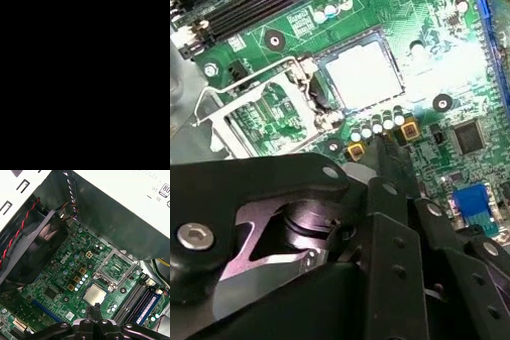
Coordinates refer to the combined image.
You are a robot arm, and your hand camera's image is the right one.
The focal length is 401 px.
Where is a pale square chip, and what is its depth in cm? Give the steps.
Location: (363, 73)
Opposite edges: (349, 48), (376, 102)
Size in pixels = sqrt((376 - 349)^2 + (102 - 48)^2) = 60 px
Actual size ≈ 3.5 cm
Depth = focal length * actual size / size in pixels = 401 * 3.5 / 60 = 23.4 cm
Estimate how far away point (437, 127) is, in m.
0.254
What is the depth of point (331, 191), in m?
0.113
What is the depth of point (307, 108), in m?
0.245
